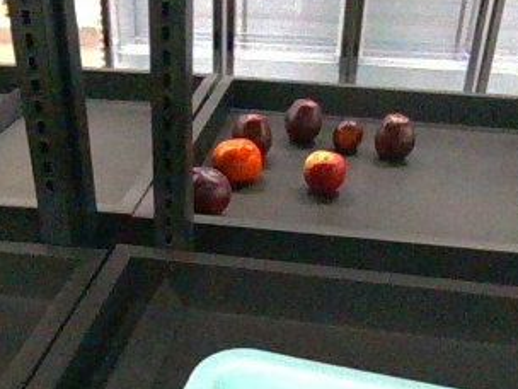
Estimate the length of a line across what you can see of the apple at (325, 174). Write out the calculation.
Real size ~ 8.6 cm
Opposite edges: (325, 150), (325, 198)
Size in the image = 198 - 150 = 48 px
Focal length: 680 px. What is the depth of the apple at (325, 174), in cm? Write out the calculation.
Distance = focal length * real size / size in the image = 680 * 8.6 / 48 = 121.8 cm
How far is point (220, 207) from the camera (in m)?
1.067
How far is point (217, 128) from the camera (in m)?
1.365
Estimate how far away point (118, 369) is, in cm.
72.2
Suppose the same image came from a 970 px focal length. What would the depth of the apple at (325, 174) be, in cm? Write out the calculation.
Distance = focal length * real size / size in the image = 970 * 8.6 / 48 = 173.8 cm
